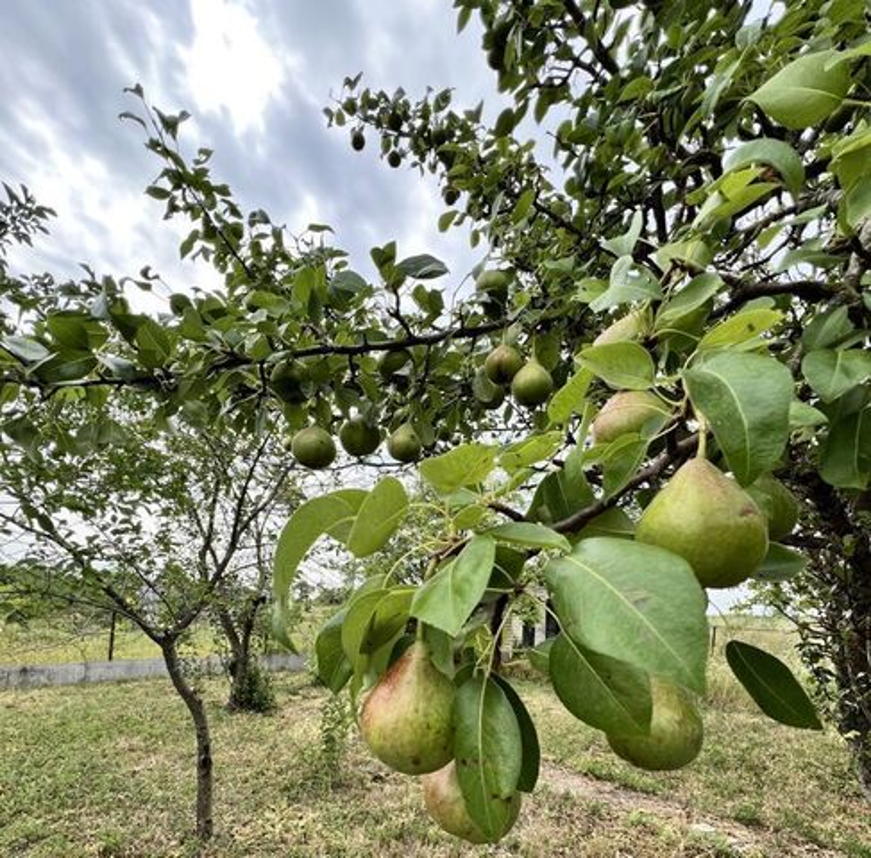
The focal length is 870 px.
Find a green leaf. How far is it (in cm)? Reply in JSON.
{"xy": [634, 606], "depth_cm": 38.4}
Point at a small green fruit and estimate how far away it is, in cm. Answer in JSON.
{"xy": [410, 715], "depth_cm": 46.7}
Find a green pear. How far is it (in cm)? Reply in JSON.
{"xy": [707, 524], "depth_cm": 44.1}
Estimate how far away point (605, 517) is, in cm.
52.3
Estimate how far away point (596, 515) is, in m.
0.516
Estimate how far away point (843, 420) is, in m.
0.606
